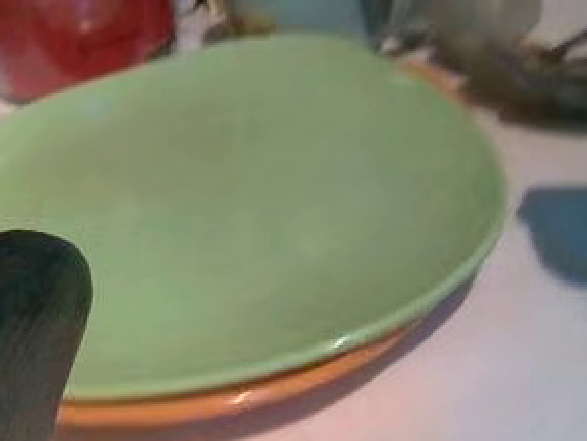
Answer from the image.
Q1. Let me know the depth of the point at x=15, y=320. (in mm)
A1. 80 mm

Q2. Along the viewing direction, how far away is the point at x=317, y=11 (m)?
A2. 0.397 m

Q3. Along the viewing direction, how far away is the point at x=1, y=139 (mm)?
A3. 338 mm

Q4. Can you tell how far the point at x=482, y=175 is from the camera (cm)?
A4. 25.7 cm

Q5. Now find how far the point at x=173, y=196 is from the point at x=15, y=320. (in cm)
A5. 22.5 cm

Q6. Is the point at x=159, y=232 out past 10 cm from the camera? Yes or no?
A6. Yes

